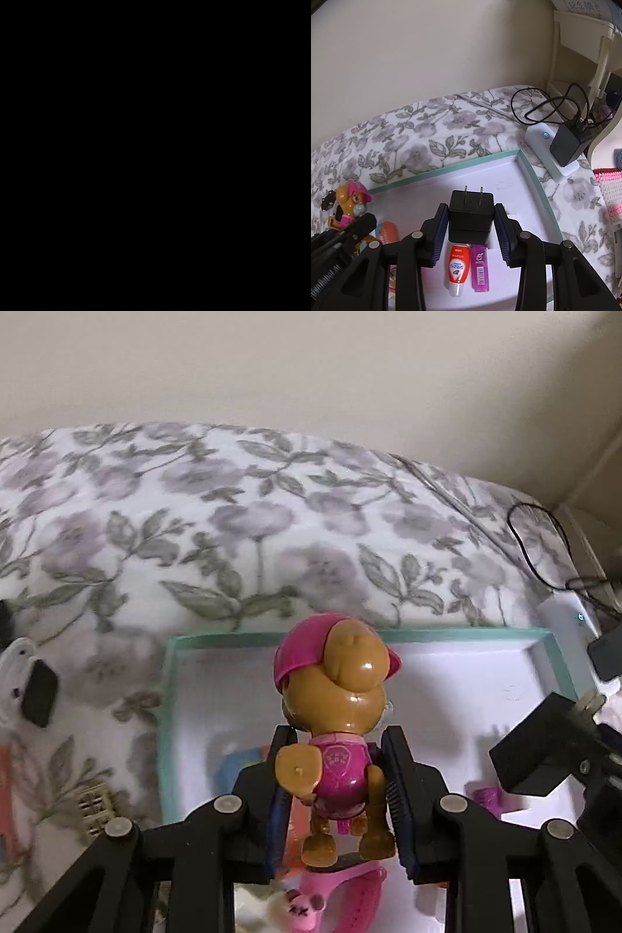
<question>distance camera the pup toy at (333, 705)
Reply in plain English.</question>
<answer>From the lens, the pup toy at (333, 705) is about 95 millimeters away.</answer>
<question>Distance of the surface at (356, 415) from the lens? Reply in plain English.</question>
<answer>From the lens, the surface at (356, 415) is about 370 millimeters away.</answer>
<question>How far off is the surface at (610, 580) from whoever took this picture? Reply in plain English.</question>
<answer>The surface at (610, 580) has a depth from the camera of 379 millimeters.</answer>
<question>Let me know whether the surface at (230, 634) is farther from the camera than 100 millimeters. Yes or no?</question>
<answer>yes</answer>
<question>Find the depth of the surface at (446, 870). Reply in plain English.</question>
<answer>The surface at (446, 870) appears at a camera distance of 59 millimeters.</answer>
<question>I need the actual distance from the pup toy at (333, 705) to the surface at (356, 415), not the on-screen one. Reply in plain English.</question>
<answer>The surface at (356, 415) lies at a distance from the pup toy at (333, 705) of about 385 millimeters.</answer>
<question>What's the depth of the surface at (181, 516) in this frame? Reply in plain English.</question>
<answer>From the viewpoint of this photo, the surface at (181, 516) is 272 millimeters away.</answer>
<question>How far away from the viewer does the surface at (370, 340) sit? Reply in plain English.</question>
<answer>In camera coordinates, the surface at (370, 340) has a depth of 295 millimeters.</answer>
